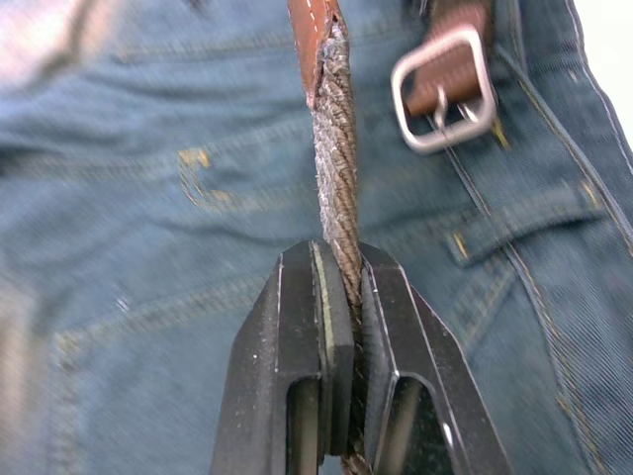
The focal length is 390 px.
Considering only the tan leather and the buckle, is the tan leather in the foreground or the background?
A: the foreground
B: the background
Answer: A
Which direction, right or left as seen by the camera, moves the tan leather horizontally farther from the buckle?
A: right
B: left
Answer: B
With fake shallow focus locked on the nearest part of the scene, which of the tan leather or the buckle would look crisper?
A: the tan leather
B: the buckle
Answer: A
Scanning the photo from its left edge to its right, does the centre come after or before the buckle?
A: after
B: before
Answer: B
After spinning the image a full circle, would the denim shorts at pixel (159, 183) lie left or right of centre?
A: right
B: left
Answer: B
